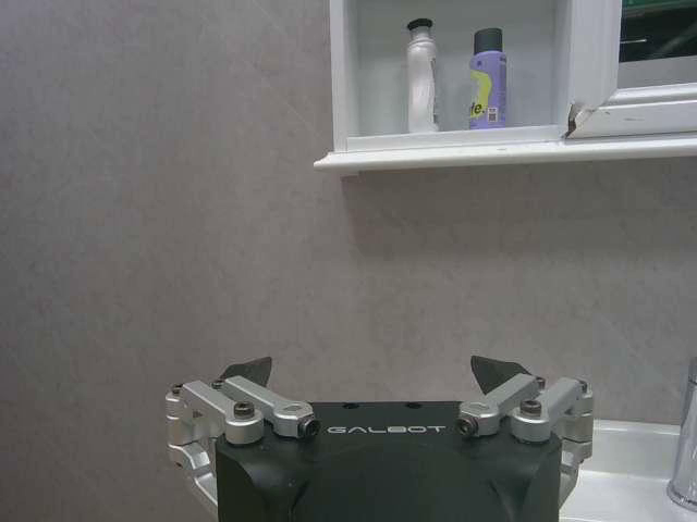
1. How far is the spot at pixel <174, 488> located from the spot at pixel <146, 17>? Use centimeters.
approx. 84.5cm
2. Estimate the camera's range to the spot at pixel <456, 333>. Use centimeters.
approx. 63.9cm
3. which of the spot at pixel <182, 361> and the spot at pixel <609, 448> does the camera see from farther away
the spot at pixel <182, 361>
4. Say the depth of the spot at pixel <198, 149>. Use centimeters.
approx. 69.9cm
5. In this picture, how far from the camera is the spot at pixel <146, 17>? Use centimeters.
approx. 68.6cm
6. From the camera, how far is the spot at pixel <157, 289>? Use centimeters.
approx. 75.4cm
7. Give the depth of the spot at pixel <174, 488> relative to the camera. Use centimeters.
approx. 81.2cm
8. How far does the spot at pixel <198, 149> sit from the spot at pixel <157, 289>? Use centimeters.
approx. 25.8cm
